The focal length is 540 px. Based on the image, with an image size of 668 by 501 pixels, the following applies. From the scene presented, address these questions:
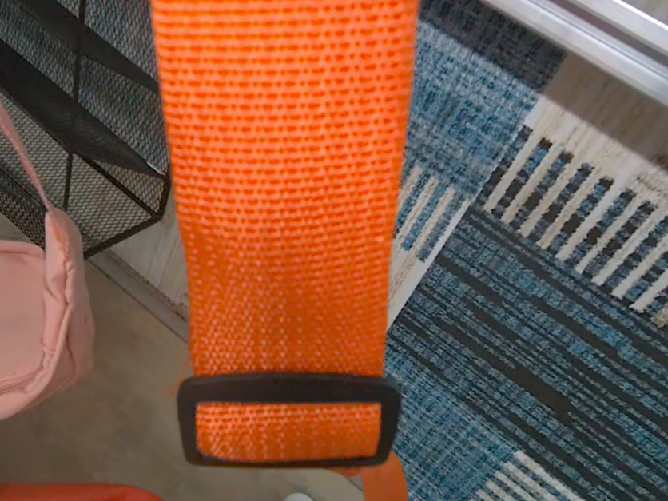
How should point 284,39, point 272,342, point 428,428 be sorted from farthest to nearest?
point 428,428 → point 272,342 → point 284,39

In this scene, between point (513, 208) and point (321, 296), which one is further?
point (513, 208)

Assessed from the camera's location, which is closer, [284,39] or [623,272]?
[284,39]

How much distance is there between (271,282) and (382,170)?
2.7 centimetres

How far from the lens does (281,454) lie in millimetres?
112

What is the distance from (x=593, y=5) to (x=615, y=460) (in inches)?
12.21

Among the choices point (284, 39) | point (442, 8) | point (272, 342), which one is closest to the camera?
point (284, 39)

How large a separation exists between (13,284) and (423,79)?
11.94 inches

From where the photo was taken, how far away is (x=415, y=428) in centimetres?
50.0

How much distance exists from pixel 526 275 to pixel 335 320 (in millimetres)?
350

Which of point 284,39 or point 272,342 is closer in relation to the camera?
point 284,39

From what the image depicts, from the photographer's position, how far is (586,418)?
17.07 inches

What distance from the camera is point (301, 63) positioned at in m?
0.08

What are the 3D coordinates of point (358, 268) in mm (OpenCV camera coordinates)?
(4, 3, 98)

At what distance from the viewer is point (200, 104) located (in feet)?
0.29

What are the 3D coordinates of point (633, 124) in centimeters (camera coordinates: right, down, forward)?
(18.3, -7.1, 36.4)

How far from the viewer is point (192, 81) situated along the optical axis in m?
0.09

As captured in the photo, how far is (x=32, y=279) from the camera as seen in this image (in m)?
0.29

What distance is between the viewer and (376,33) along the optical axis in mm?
82

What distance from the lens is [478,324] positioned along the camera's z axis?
1.473 ft

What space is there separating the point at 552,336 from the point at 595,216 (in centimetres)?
9.1

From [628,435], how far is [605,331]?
0.265ft

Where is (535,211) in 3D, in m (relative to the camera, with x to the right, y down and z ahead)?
(0.141, -0.024, 0.406)
